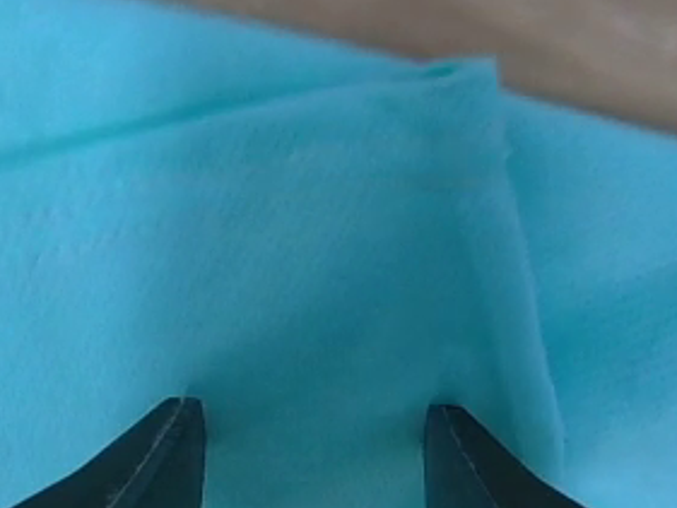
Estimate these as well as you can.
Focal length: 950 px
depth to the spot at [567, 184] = 145mm
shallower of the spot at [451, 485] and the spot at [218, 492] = The spot at [451, 485]
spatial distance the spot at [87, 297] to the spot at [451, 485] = 64mm
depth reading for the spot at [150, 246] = 145mm
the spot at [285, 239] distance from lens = 144mm
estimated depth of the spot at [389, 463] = 152mm
